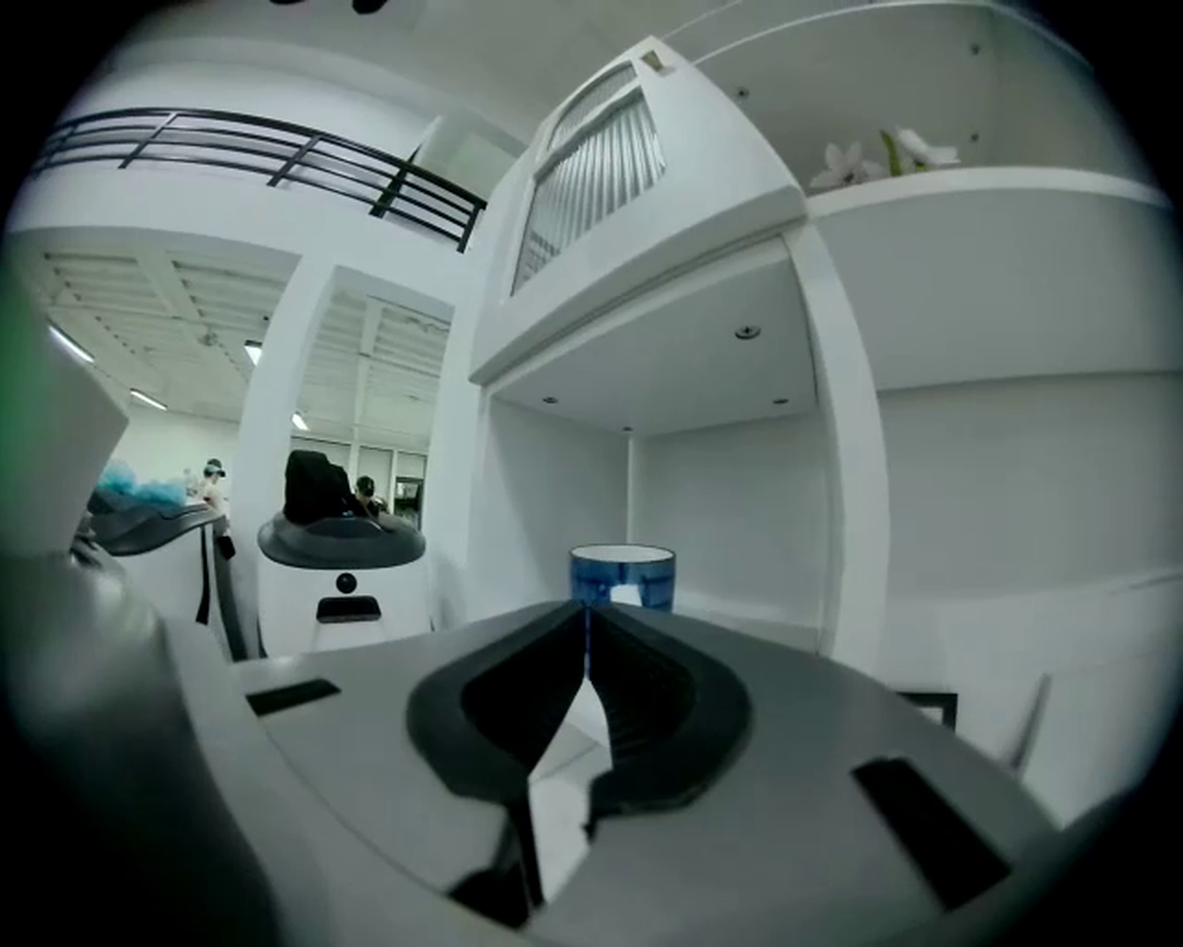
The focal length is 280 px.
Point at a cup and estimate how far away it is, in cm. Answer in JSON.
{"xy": [623, 572], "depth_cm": 16.0}
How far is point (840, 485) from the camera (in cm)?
8.0
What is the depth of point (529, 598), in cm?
27.5
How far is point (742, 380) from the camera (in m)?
0.208
